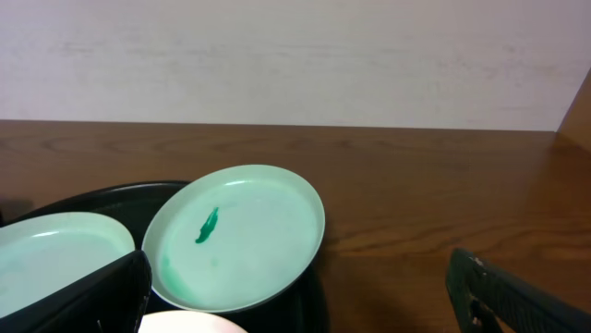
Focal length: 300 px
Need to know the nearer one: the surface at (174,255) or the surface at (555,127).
surface at (174,255)

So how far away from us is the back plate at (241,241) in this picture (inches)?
12.7

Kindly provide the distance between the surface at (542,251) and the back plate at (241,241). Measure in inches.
13.1

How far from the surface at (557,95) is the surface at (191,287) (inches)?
27.4

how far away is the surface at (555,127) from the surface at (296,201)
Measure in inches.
22.8

